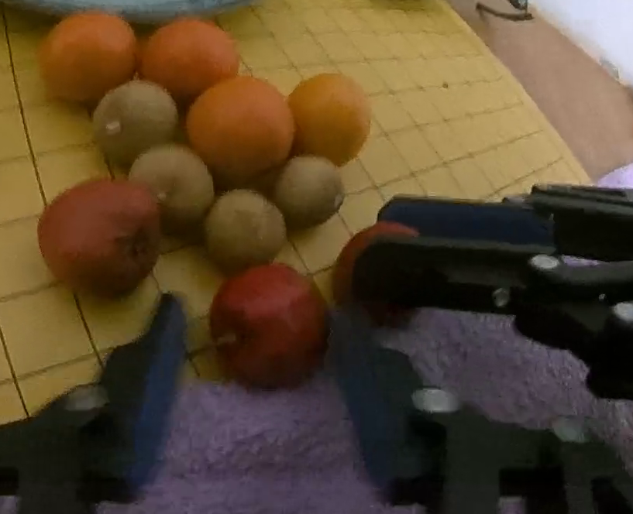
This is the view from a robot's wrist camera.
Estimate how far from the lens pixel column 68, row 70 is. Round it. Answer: 13 cm
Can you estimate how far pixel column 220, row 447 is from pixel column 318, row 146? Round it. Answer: 10 cm
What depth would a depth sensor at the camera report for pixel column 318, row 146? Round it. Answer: 16 cm
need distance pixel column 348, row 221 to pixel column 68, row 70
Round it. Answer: 11 cm
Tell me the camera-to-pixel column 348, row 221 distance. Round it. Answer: 17 cm
